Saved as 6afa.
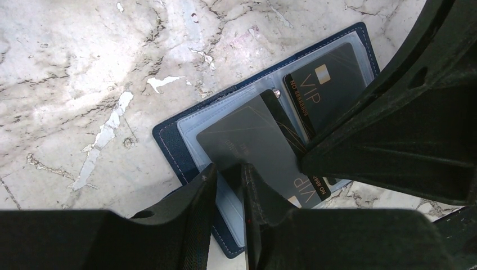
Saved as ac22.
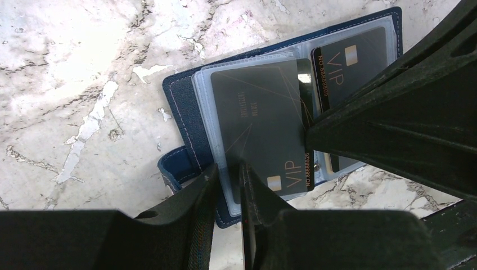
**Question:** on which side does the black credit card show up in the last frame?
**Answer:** right

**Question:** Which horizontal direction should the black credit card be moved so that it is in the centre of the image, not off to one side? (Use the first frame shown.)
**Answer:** left

